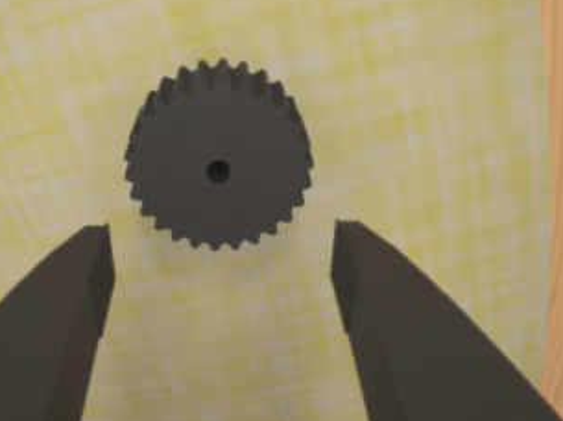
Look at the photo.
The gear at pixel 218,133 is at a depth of 156 millimeters.
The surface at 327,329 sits 224 millimeters from the camera.
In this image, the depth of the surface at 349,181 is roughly 192 millimeters.
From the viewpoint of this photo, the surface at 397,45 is 170 millimeters away.
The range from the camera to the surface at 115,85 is 169 millimeters.
